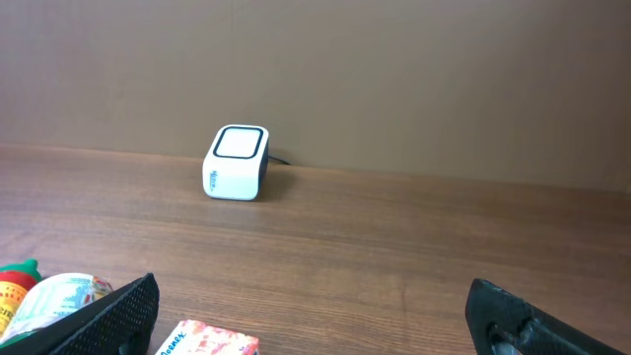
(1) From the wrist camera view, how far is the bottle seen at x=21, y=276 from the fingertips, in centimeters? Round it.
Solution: 34
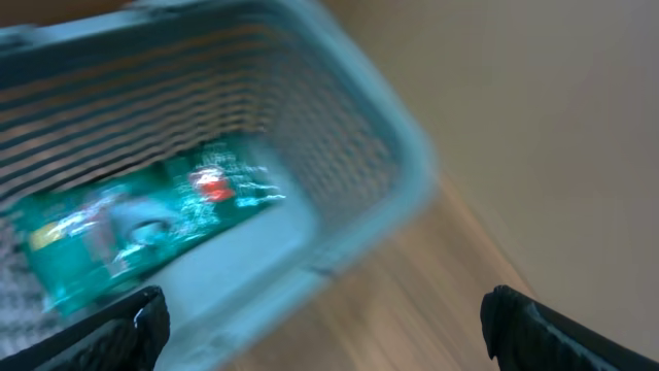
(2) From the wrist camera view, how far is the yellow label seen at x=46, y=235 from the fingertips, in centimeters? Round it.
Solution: 44
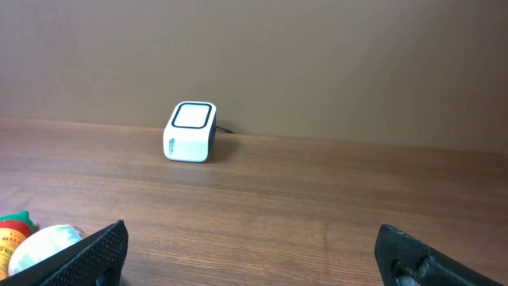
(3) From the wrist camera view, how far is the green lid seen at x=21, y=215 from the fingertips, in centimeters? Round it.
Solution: 36
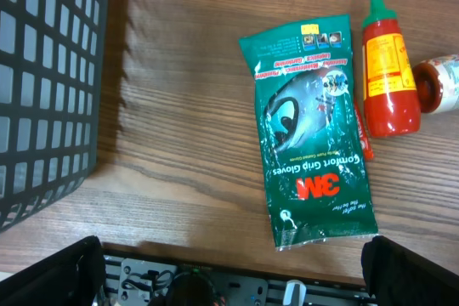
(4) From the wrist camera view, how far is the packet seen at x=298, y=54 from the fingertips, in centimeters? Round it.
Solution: 30
